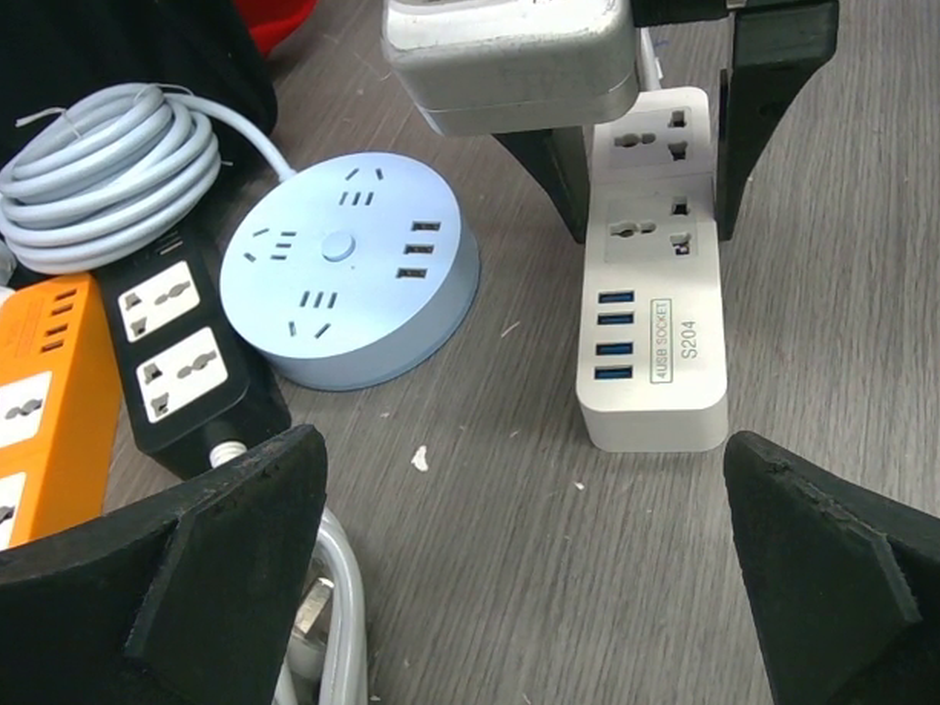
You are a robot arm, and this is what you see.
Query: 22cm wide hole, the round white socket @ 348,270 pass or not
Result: Yes
